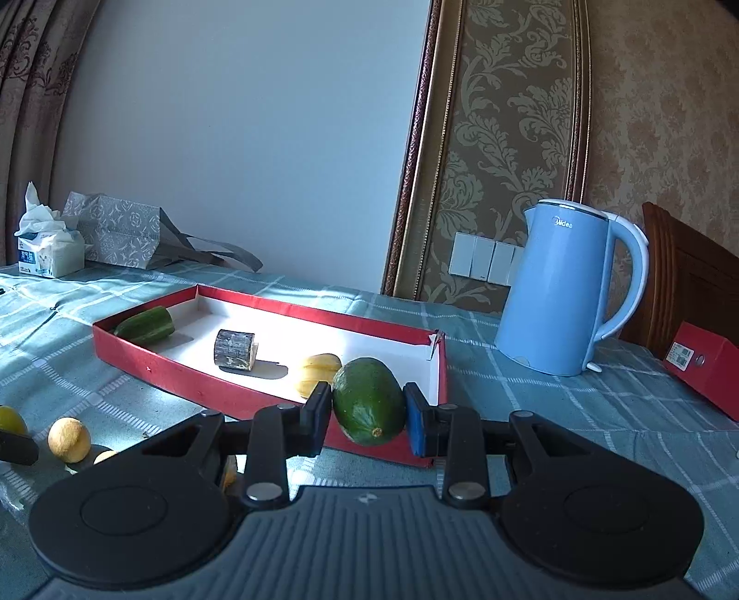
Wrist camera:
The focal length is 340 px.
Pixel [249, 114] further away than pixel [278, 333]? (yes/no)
yes

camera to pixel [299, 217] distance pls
The range from the camera to pixel [299, 217] is 29.8 inches.

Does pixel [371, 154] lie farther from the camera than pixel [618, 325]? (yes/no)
yes

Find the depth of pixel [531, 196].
Pixel [531, 196] has a depth from the camera of 25.9 inches.

